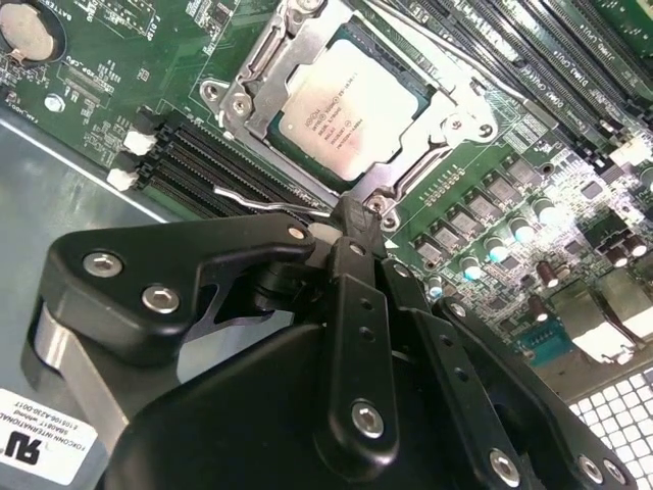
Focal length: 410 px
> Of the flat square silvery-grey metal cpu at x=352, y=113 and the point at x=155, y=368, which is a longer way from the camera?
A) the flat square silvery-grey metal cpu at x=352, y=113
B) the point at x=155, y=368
A)
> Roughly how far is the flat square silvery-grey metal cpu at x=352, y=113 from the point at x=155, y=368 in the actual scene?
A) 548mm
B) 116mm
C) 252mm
B)
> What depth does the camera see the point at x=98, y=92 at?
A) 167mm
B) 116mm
A)
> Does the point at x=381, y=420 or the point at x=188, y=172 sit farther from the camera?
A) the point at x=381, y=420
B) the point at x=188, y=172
B)
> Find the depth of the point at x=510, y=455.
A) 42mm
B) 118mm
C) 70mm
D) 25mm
C)
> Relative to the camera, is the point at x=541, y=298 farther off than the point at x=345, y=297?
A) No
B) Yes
B)
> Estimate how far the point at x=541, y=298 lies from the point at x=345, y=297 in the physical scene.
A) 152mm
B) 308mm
A)
